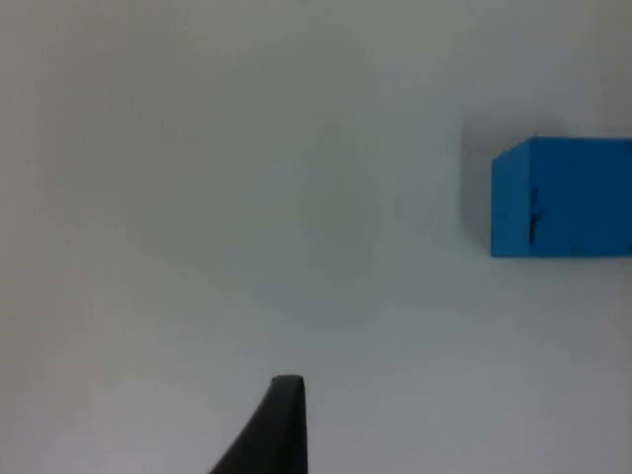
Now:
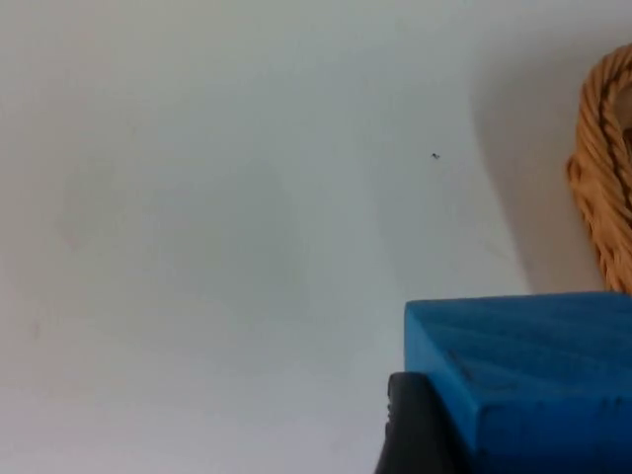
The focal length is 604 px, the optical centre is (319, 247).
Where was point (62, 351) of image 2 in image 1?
[281, 95]
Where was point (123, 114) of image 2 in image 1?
out of view
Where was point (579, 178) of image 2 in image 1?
out of view
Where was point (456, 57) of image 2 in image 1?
out of view
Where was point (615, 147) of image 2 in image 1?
out of view
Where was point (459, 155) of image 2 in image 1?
out of view
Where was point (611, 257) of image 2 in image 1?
out of view
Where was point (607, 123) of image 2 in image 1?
out of view
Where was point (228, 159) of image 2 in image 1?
out of view
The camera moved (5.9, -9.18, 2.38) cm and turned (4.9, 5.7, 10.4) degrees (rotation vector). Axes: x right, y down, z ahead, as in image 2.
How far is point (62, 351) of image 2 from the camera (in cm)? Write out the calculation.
Match in image 1: (281, 95)
Lens distortion: small
With the camera's turn undone = (281, 95) rotated by (-4.9, -5.7, -10.4) degrees = (199, 162)
Parallax in y = 162 - 351 = -189 px
Pixels from centre = 162 - 247 = -85 px
Depth = (focal length × move down - pixels from centre × move ahead) / parallax = (604 × (-9.18) - (-85) × 2.38) / (-189) = (-5544.72 - (-202.3)) / (-189) = -5342.42 / (-189) = 28.3 cm
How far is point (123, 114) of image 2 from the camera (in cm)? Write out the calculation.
Match in image 1: out of view, so can't triangulate
Estimated depth ≈ 30.6 cm
